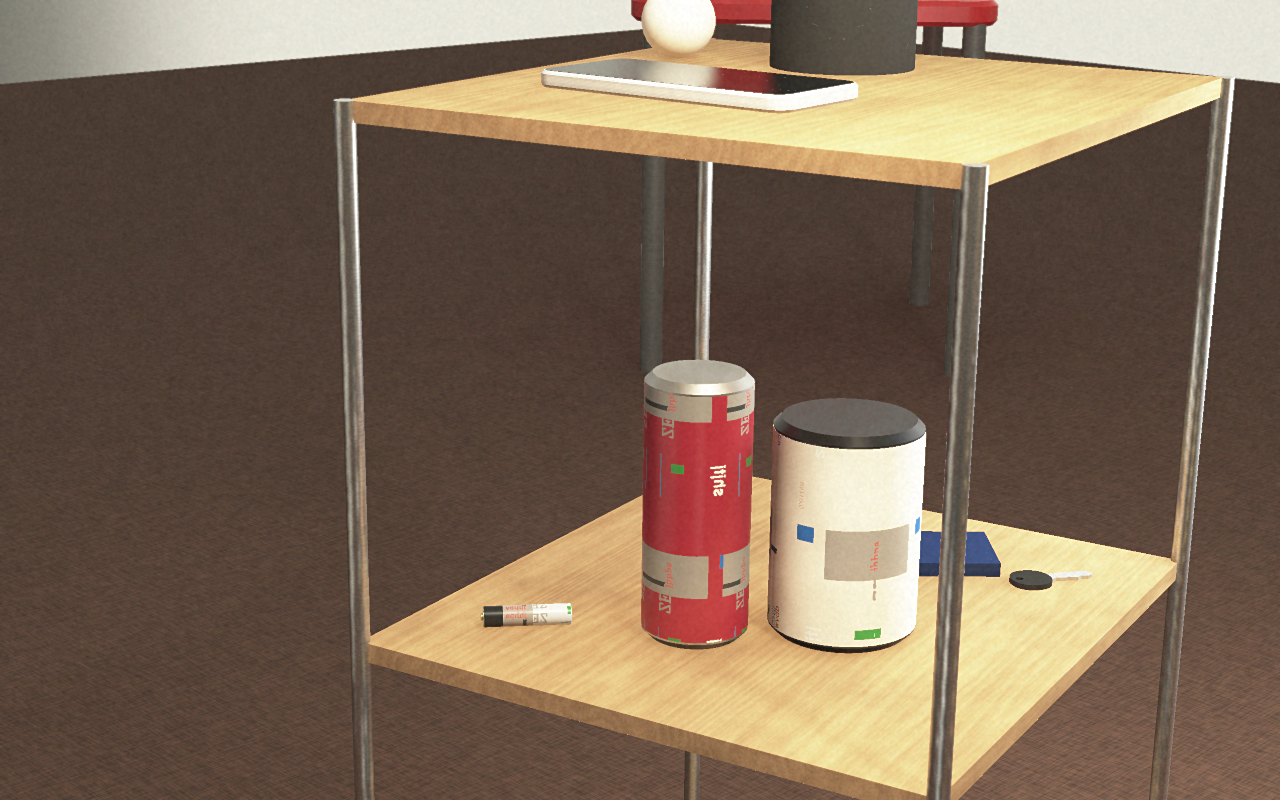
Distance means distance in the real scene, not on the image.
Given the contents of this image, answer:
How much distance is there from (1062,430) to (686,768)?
109.4cm

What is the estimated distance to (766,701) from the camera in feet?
3.030

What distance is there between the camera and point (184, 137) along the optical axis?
4278mm

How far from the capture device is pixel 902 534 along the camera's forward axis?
0.967 meters

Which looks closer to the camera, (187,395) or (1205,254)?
(1205,254)

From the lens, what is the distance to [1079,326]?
276.3cm

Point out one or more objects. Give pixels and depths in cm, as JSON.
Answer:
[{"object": "key", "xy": [1043, 579], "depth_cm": 106.8}, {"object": "can", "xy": [697, 502], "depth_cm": 95.5}]

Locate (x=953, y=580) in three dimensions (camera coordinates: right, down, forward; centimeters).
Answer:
(12.5, 7.2, 80.1)

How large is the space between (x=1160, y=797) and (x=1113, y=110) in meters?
0.433

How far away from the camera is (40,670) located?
5.303ft

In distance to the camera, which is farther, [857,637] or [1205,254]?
[1205,254]

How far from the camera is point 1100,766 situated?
1474mm

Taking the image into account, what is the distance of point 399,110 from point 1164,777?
1.909ft

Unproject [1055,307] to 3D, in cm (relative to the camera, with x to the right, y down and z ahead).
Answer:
(59.2, -13.2, 287.0)

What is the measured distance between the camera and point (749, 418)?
959 mm

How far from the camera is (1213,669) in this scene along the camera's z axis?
5.400 ft

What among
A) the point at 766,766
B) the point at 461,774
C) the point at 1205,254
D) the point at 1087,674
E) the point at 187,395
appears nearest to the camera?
the point at 766,766

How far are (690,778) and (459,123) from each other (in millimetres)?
578
